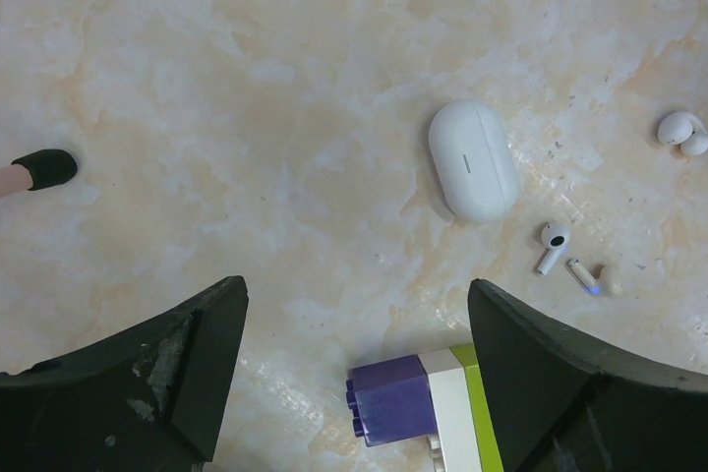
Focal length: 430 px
With respect to the fingers, the white case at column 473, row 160 is located on the right.
The forward offset of the white case from the gripper's fingertips along the tool axis is 91 mm.
